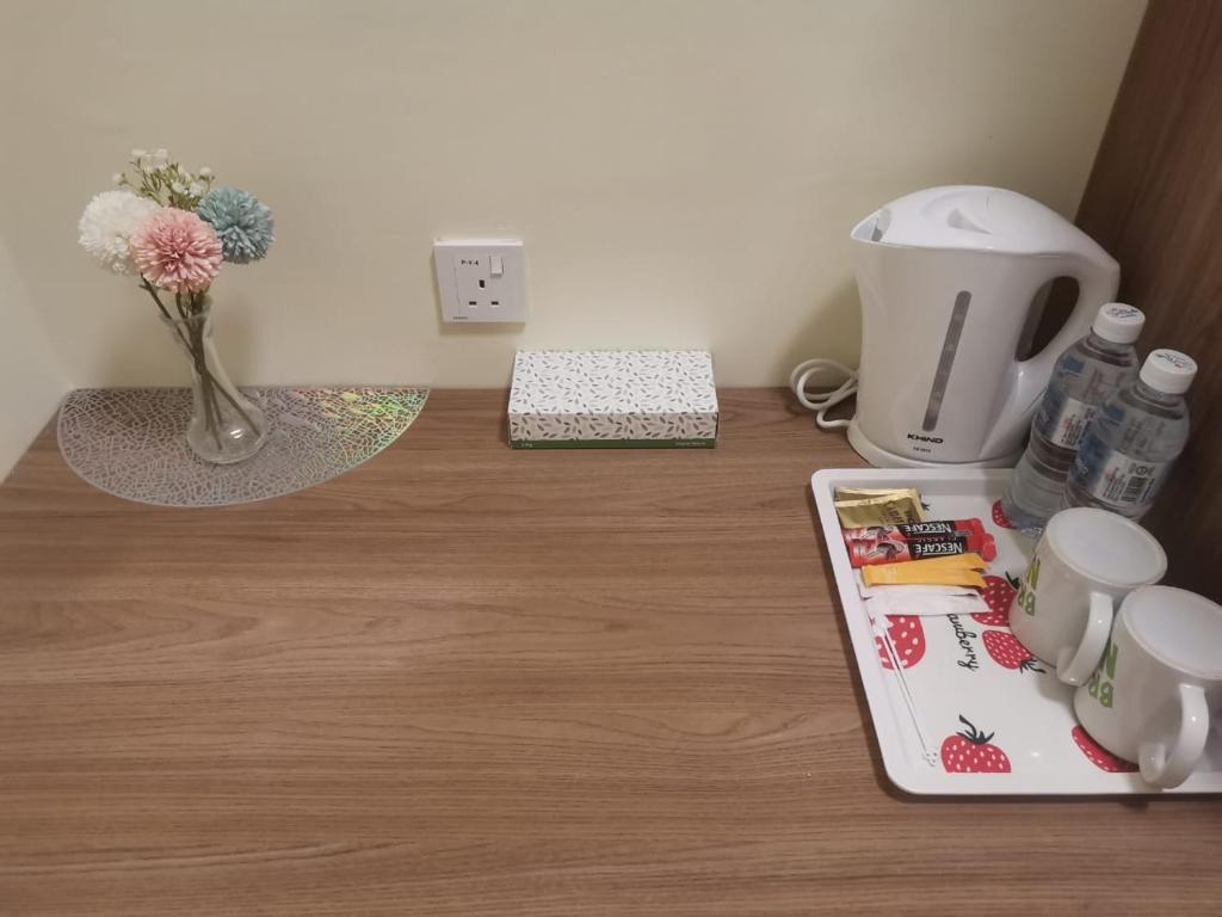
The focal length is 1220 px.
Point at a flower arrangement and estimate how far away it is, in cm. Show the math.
Location: (185, 271)
Edges: (148, 152), (239, 457)
Size in the image = √((239 - 148)² + (457 - 152)²) = 318 px
True size ≈ 24.3 cm
Distance = focal length · true size / size in the image = 1220 · 24.3 / 318 = 93.2 cm
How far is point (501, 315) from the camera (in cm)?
108.6
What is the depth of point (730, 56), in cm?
95.6
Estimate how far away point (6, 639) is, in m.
0.911
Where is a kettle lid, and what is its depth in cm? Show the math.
Location: (973, 221)
Edges: (863, 221), (1098, 246)
Size in the image = √((1098 - 863)² + (246 - 221)²) = 236 px
True size ≈ 18.1 cm
Distance = focal length · true size / size in the image = 1220 · 18.1 / 236 = 93.6 cm
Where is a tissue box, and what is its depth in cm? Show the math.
Location: (612, 401)
Edges: (510, 401), (715, 399)
Size in the image = √((715 - 510)² + (401 - 399)²) = 205 px
True size ≈ 17.9 cm
Distance = focal length · true size / size in the image = 1220 · 17.9 / 205 = 106.5 cm
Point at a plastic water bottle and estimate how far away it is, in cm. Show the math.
Location: (1071, 412)
Edges: (1014, 524), (1124, 305)
Size in the image = √((1124 - 1014)² + (524 - 305)²) = 245 px
True size ≈ 18.9 cm
Distance = focal length · true size / size in the image = 1220 · 18.9 / 245 = 94.1 cm
